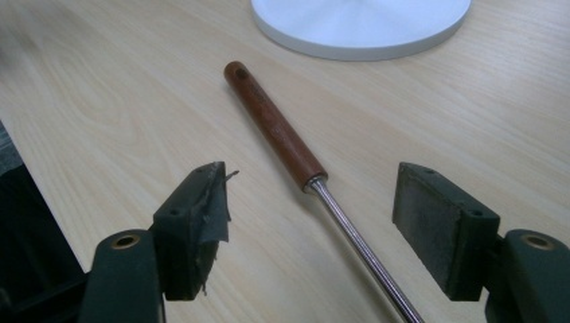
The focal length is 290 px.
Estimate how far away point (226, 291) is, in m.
0.147
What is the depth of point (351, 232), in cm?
15.0
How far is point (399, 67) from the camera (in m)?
0.230
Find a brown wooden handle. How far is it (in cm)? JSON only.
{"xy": [303, 166], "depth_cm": 16.6}
